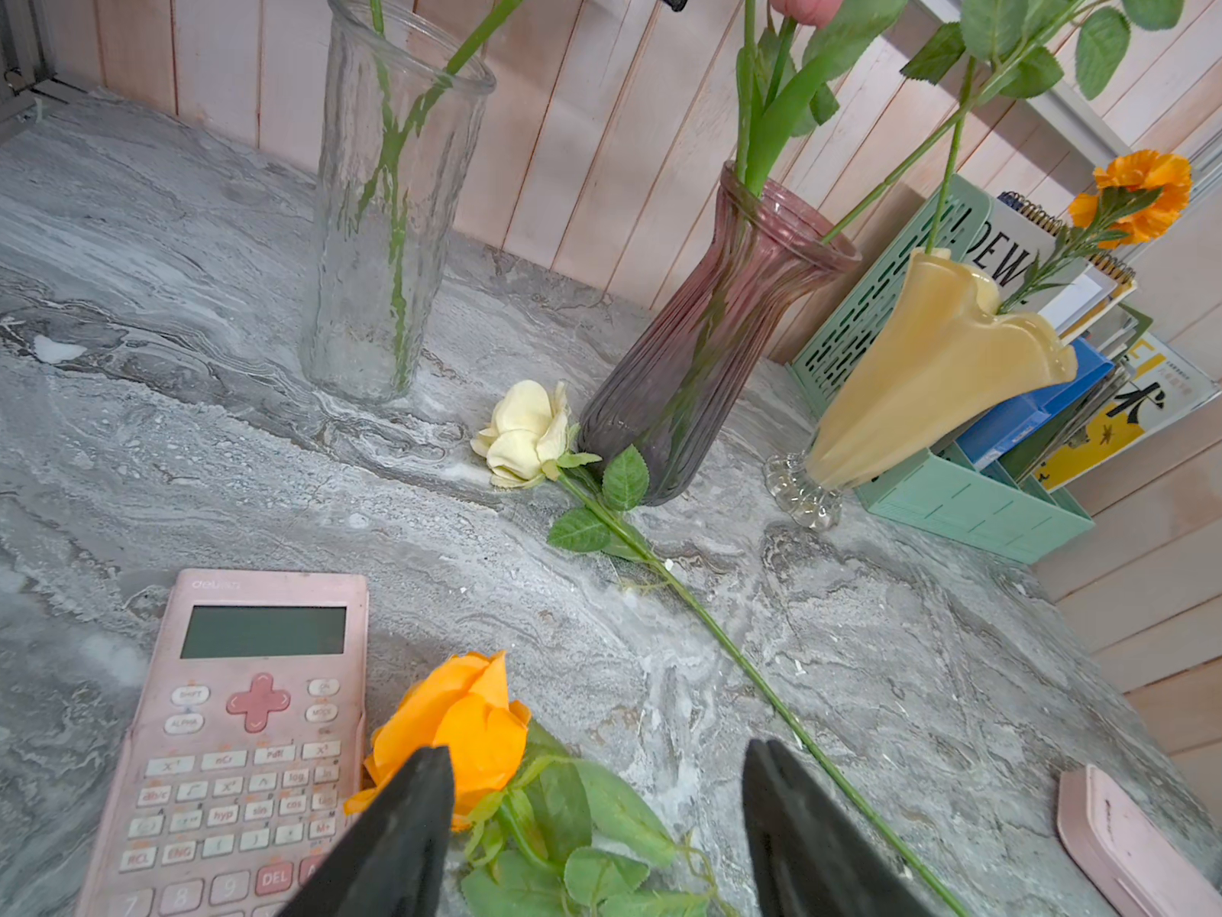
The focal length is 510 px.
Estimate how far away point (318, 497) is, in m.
0.290
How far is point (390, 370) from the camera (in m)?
0.335
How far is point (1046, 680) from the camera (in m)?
0.517
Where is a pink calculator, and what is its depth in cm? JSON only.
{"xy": [236, 778], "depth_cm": 18.8}
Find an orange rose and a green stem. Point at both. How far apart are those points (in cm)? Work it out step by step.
Orange rose: pixel (454, 711), depth: about 19.4 cm
Green stem: pixel (602, 513), depth: about 36.4 cm
Difference across the image: about 8.0 cm
Depth difference = 36.4 - 19.4 = 17.0 cm
Straight-line distance = sqrt(difference across the image^2 + depth difference^2) = sqrt(8.0^2 + 17.0^2) = 18.8 cm
